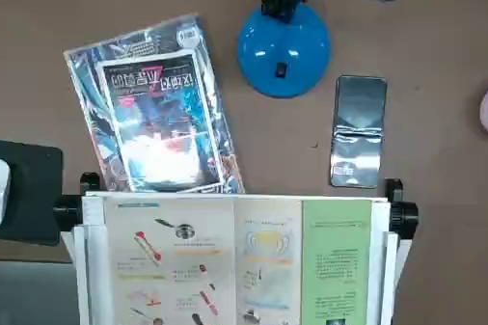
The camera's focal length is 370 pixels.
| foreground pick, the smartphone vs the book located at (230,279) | The book. |
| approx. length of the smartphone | 0.17 metres. |
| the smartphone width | 0.08 metres. |
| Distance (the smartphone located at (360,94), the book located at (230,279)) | 0.34 metres. |
